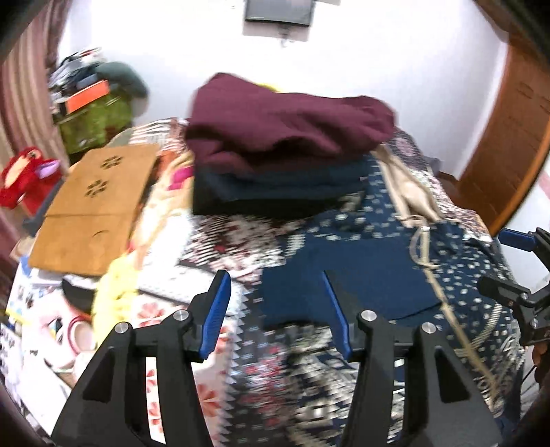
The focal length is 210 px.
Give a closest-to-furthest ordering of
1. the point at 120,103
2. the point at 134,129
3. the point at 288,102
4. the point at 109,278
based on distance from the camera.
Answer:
1. the point at 288,102
2. the point at 109,278
3. the point at 134,129
4. the point at 120,103

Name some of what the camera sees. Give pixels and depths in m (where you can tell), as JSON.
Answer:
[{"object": "brown cardboard sheet", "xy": [93, 206]}, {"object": "wooden door", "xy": [509, 138]}, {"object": "patterned bedspread", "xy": [234, 241], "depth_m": 0.276}]

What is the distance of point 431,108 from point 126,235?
2048 millimetres

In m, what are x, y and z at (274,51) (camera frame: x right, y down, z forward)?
(-0.010, -1.043, 0.986)

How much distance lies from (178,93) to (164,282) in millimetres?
1412

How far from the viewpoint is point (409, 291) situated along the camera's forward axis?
0.241 metres

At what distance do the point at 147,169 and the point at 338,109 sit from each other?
547 millimetres

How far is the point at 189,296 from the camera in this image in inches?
8.14

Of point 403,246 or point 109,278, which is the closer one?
point 109,278

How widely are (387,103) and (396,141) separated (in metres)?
0.935

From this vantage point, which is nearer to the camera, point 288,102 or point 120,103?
point 288,102

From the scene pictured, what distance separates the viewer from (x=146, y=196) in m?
0.483

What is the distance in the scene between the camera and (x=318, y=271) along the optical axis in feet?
0.806

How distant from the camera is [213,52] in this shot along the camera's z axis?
3.113 ft

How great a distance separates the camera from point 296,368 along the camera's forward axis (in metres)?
0.176

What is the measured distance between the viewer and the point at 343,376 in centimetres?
16.0

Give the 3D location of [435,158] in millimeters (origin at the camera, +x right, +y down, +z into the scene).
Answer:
(1299, -522, 1309)

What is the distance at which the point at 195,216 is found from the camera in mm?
292
